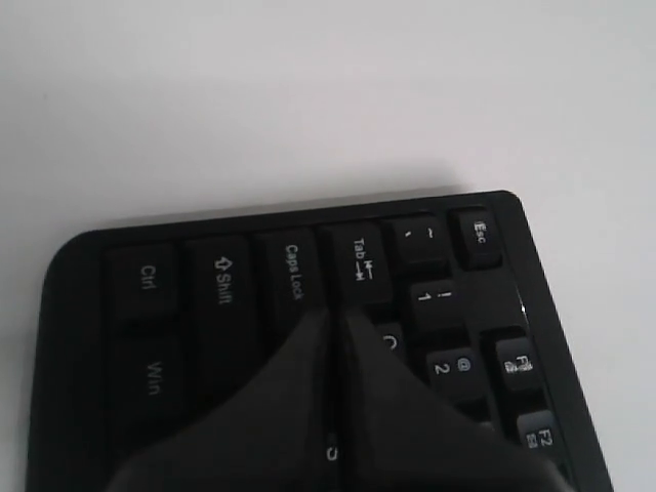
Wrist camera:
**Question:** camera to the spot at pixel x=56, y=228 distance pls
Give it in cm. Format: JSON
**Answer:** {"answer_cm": 14.6}

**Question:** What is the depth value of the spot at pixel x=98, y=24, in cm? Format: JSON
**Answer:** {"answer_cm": 17.3}

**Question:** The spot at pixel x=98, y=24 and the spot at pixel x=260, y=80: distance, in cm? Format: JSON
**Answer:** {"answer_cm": 5.7}

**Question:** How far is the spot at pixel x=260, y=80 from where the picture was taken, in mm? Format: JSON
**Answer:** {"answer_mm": 179}

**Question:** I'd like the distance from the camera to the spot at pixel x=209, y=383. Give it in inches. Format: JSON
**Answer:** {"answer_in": 4.8}

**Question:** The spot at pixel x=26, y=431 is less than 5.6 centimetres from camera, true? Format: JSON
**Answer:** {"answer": false}

